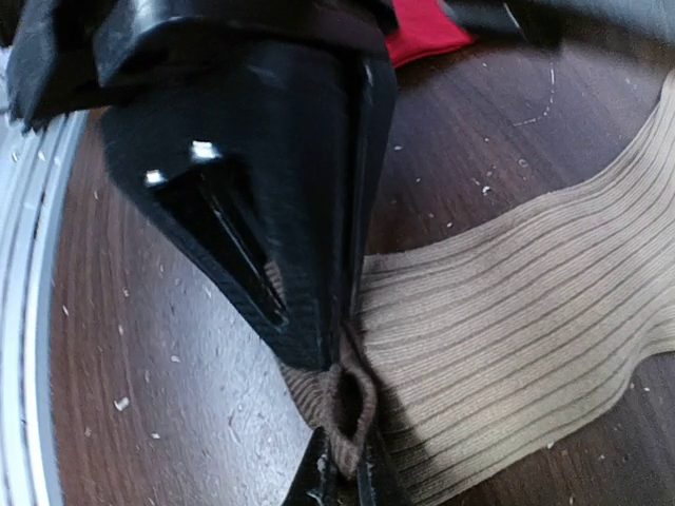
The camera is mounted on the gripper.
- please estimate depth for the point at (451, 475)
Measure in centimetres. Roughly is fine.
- 9cm
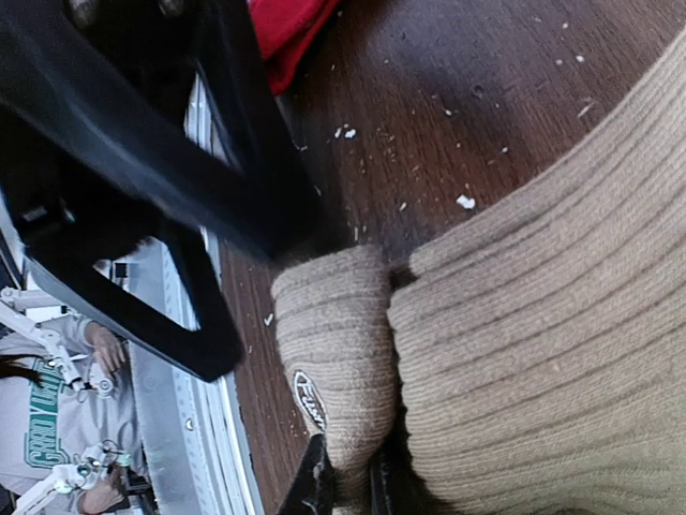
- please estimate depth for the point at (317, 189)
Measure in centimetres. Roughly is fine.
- 13cm
